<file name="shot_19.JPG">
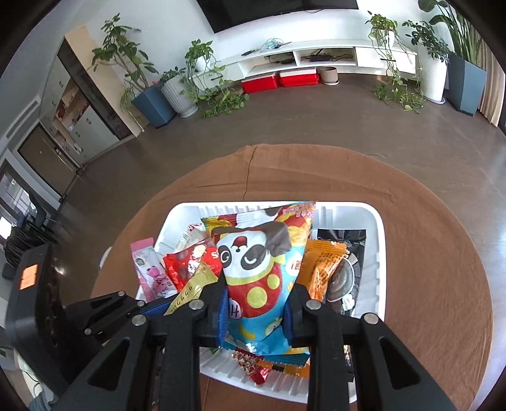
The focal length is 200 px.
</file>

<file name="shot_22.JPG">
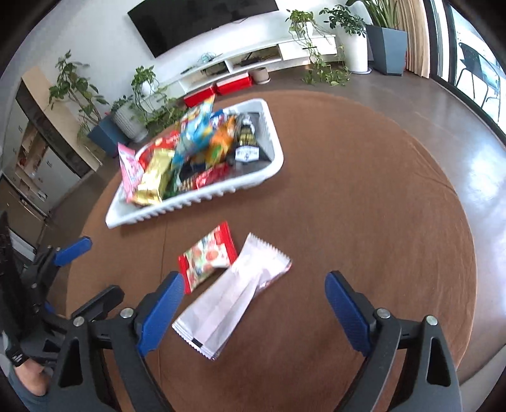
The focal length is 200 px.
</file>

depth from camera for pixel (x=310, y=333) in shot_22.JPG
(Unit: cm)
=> 12.2
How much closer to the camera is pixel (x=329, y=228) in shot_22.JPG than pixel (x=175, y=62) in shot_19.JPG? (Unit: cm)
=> 132.6
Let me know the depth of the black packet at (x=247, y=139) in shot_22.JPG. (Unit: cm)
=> 20.6
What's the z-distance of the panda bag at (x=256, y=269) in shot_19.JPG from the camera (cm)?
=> 9.1
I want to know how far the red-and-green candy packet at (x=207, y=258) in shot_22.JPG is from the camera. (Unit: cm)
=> 17.0
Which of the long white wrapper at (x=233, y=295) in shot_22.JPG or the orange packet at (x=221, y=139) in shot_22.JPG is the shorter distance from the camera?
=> long white wrapper
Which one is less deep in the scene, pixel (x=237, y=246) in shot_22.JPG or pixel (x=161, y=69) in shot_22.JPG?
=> pixel (x=237, y=246) in shot_22.JPG
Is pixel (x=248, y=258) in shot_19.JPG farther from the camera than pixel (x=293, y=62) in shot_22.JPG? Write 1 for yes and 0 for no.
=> 0
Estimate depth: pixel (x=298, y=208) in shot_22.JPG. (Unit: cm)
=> 18.3
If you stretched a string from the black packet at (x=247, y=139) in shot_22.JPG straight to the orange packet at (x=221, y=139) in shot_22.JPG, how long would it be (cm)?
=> 3.6
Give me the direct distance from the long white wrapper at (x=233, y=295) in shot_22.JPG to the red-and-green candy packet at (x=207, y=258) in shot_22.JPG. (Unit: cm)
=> 4.4
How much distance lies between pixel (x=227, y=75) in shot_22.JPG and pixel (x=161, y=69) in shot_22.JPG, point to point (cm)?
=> 82.0
